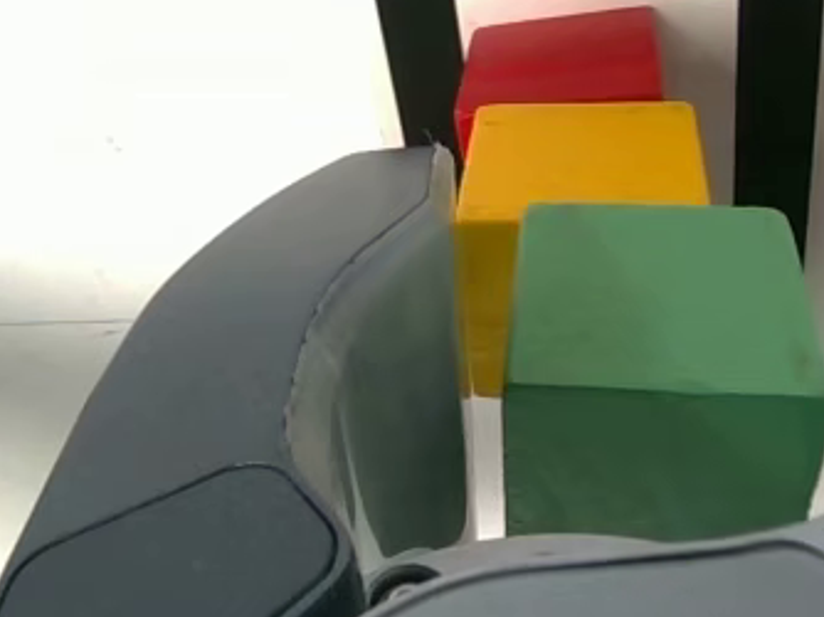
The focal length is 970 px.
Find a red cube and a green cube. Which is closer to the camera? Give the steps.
Red cube: at (578, 57), depth ≈ 19.7 cm
Green cube: at (692, 435), depth ≈ 10.8 cm
Compare the depths: 10.8 < 19.7
Closer to the camera: green cube
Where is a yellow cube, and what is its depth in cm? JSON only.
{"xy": [534, 151], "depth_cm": 16.6}
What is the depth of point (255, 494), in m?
0.073
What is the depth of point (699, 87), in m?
0.220
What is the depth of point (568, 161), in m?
0.163
